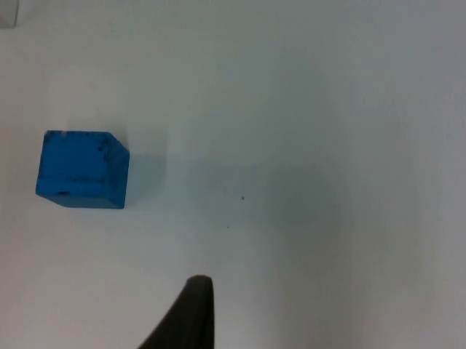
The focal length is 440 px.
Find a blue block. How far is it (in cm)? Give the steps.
Location: (81, 169)
Edges: (39, 167), (128, 171)
Span in the image = sqrt((128 - 39)^2 + (171 - 167)^2) = 89 px
Real span: about 6.8 cm
Distance from the camera = focal length * real span / span in the image = 440 * 6.8 / 89 = 33.6 cm
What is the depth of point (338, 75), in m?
0.386
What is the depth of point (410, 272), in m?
0.341
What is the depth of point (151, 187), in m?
0.370
